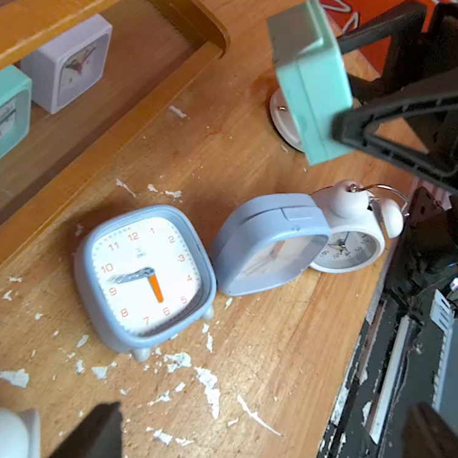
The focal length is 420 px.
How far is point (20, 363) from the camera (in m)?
0.267
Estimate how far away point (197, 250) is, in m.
0.334
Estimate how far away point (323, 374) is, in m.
0.395
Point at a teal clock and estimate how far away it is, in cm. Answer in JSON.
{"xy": [306, 82], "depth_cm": 20.4}
